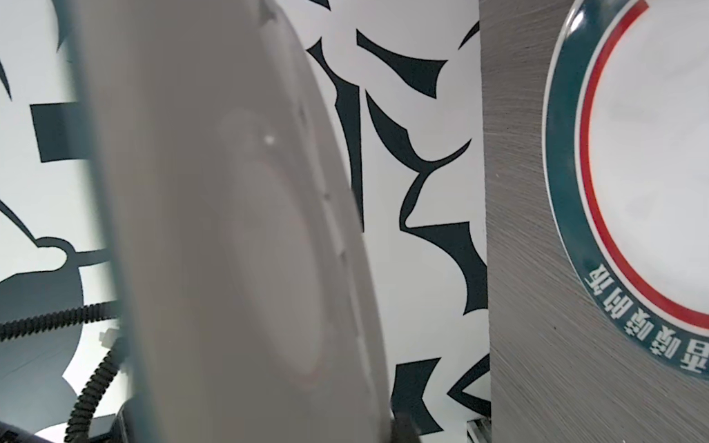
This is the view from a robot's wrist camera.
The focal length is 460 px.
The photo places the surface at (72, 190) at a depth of 49.8 centimetres.
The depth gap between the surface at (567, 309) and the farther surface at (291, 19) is 12.3 centimetres.
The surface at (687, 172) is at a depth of 21.4 centimetres.
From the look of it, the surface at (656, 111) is 22.7 centimetres from the camera.
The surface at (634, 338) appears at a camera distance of 25.1 centimetres.
